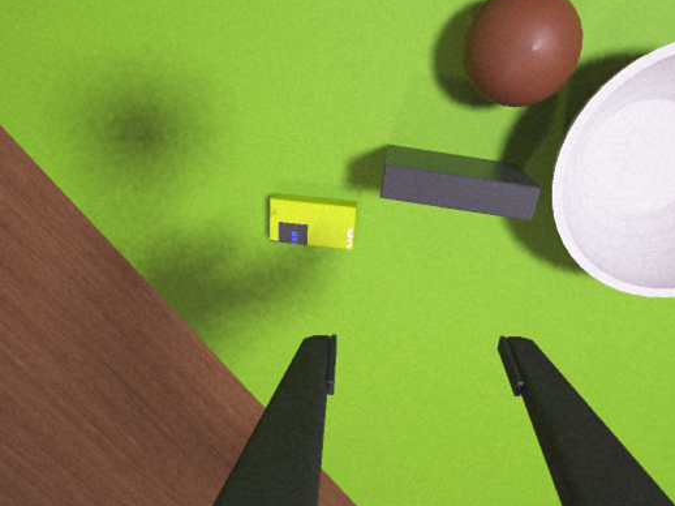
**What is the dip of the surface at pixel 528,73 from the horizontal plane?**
24°

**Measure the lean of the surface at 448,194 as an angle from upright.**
90°

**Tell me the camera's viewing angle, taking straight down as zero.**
24°

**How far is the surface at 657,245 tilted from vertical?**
34°

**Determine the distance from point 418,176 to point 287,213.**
95 mm

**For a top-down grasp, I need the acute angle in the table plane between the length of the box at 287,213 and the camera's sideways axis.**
4°

